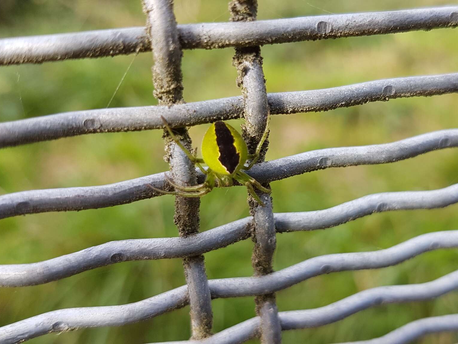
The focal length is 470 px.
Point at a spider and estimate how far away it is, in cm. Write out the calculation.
Pixel: (219, 161)
Edges: (147, 185), (260, 150)
Apparent size = √((260 - 147)² + (185 - 150)²) = 118 px
True size ≈ 1.5 cm
Distance from the camera = focal length × true size / apparent size = 470 × 1.5 / 118 = 6.0 cm
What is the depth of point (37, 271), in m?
0.05
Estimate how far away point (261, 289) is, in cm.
6.2
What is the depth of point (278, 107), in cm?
5.5
